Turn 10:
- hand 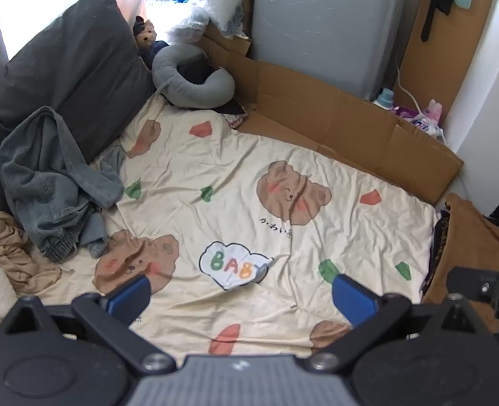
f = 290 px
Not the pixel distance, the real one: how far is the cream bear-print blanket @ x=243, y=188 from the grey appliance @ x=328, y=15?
583 millimetres

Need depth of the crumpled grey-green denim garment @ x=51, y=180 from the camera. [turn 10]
576 millimetres

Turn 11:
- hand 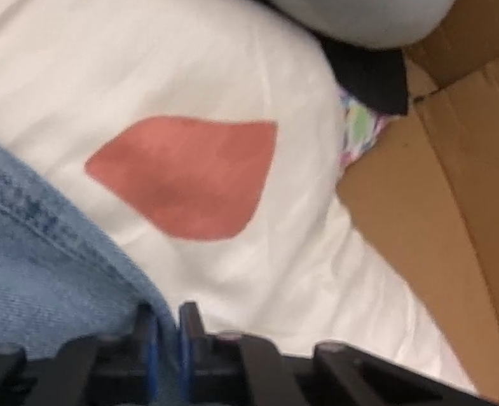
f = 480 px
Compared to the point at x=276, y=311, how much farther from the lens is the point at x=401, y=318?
53 millimetres

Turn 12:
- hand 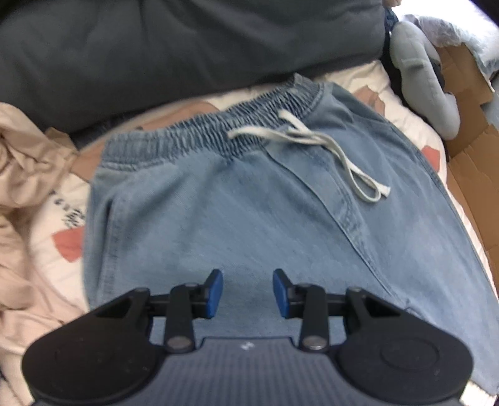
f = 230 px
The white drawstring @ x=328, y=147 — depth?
267 millimetres

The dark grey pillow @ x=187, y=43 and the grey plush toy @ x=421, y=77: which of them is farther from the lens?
the grey plush toy

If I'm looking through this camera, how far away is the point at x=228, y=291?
192 millimetres

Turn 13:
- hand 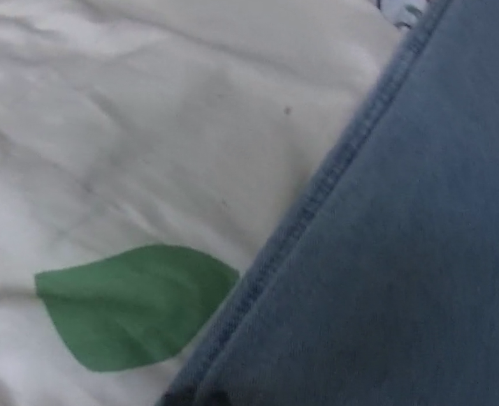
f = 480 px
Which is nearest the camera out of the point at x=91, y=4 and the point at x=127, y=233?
the point at x=127, y=233

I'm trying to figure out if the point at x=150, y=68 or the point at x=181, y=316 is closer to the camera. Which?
the point at x=181, y=316

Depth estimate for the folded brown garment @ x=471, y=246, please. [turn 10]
569 millimetres

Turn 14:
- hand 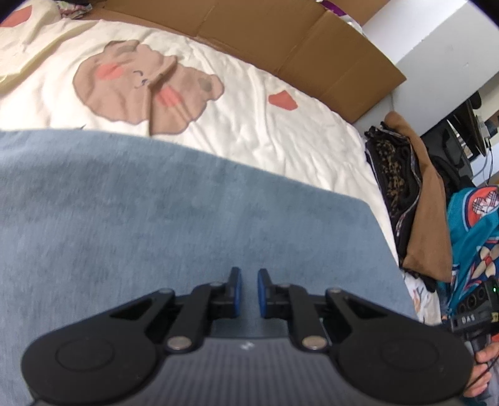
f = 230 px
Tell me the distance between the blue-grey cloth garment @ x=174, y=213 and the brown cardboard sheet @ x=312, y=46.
404 millimetres

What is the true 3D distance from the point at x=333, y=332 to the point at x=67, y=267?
128 millimetres

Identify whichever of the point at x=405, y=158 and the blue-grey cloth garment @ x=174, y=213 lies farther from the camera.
the point at x=405, y=158

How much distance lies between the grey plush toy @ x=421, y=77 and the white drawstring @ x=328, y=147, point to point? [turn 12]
254 millimetres

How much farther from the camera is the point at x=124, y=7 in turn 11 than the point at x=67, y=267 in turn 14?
79 millimetres

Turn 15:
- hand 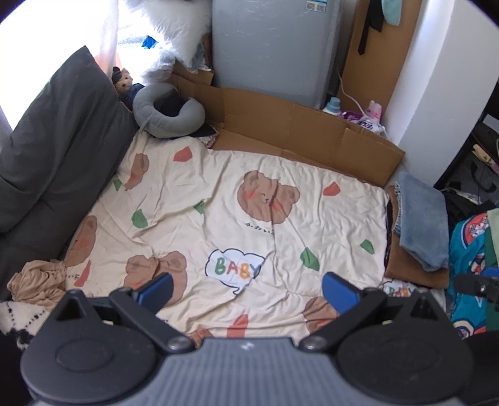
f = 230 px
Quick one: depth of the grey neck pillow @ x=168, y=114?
697 millimetres

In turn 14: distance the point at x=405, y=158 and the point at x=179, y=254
393 millimetres

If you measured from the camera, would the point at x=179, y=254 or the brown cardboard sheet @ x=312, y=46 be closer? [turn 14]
the point at x=179, y=254

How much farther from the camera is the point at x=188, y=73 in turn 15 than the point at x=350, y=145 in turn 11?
415 millimetres

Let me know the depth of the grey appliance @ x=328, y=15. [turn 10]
694 millimetres

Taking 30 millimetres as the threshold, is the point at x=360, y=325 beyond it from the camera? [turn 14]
yes

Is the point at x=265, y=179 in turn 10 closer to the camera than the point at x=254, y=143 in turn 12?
no

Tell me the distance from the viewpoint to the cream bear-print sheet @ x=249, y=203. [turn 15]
672 millimetres

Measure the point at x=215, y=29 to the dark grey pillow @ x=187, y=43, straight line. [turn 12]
35 millimetres

